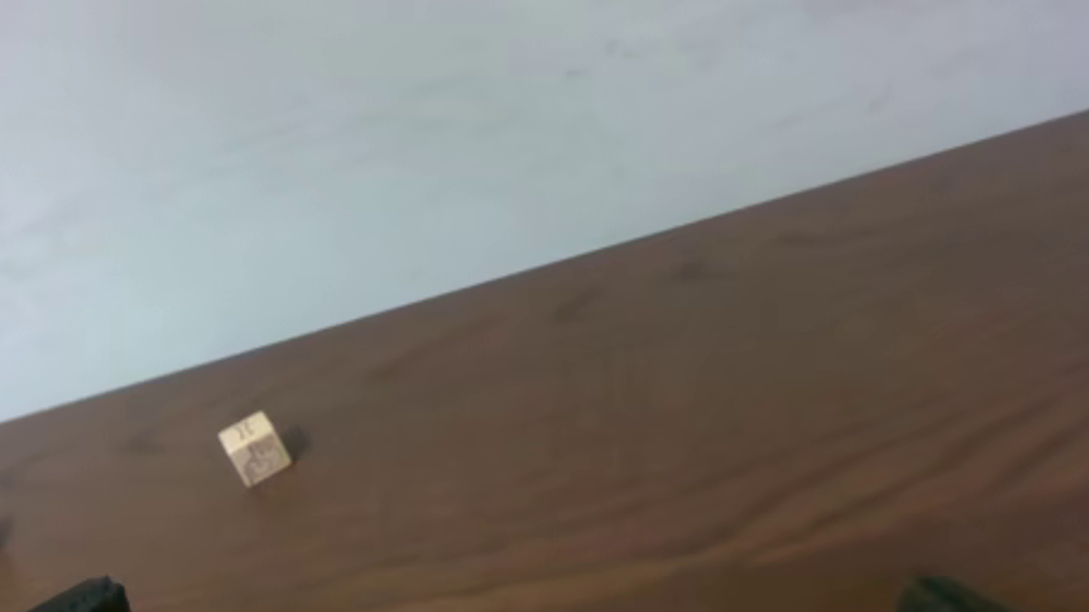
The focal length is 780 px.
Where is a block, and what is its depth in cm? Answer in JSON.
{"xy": [250, 440], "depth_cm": 46.6}
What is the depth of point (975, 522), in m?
0.303
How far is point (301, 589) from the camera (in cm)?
38.4
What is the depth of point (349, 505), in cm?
43.0
